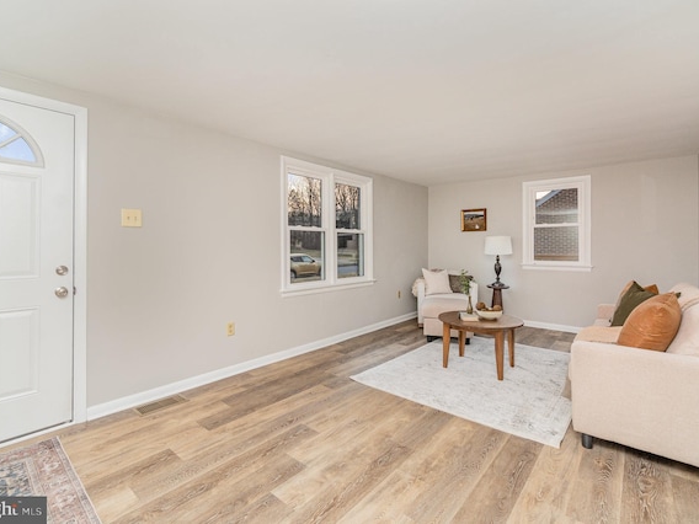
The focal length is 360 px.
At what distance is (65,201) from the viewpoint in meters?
2.47

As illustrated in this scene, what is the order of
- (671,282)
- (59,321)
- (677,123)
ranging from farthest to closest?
(671,282) → (677,123) → (59,321)

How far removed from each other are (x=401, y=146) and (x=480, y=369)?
239 centimetres

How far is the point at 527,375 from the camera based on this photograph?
3233 mm

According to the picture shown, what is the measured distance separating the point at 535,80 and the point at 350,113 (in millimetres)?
1328

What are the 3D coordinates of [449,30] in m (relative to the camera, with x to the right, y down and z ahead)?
(0.50, -1.14, 1.76)

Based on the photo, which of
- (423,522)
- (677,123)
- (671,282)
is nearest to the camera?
(423,522)

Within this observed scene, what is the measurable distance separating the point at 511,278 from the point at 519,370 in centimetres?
228

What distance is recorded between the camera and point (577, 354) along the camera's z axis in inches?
83.1

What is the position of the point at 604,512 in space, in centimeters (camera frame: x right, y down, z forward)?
(114, 112, 158)

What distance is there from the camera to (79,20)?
1.72 m

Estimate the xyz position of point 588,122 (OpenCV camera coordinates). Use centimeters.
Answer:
(202, -118, 299)

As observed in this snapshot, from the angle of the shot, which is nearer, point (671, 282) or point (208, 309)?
point (208, 309)

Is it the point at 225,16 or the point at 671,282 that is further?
the point at 671,282

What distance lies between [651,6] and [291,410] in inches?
120

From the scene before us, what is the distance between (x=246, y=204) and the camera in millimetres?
3474

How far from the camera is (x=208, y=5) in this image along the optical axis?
160 centimetres

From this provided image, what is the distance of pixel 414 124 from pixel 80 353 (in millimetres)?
3100

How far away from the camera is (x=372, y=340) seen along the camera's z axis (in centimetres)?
454

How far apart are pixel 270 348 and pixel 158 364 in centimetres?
109

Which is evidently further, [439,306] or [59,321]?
[439,306]

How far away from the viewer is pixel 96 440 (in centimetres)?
226

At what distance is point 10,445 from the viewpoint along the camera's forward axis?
2227 mm
